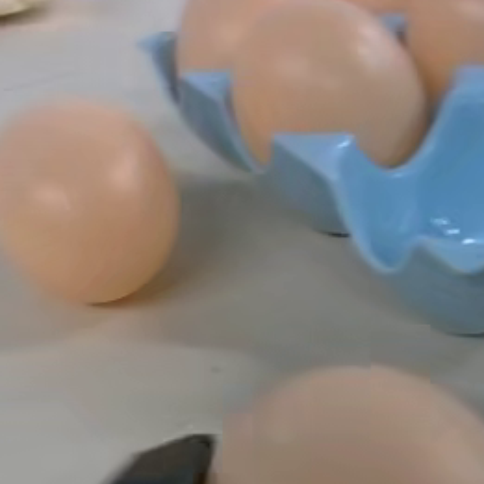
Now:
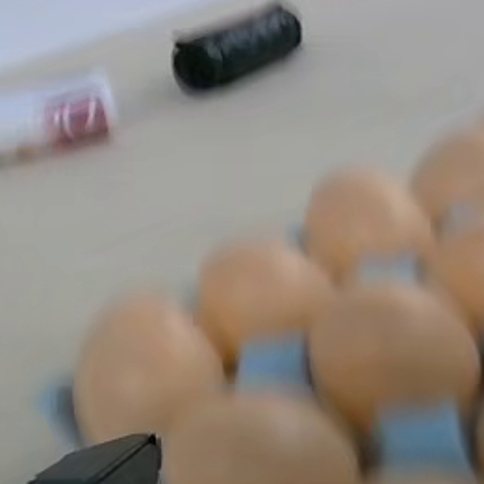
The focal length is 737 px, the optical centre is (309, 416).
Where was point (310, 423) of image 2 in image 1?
[401, 58]
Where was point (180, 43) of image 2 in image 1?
out of view
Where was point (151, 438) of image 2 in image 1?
on the gripper
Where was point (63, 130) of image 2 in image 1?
out of view
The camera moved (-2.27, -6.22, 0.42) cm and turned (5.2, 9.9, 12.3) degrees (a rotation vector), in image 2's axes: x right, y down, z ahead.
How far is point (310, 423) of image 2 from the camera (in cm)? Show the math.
Same point in image 1: (401, 58)
Lens distortion: too large to triangulate
Depth by eye ≈ 15.4 cm
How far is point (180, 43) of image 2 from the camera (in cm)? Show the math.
Same point in image 1: out of view, so can't triangulate
Depth by eye ≈ 50.2 cm
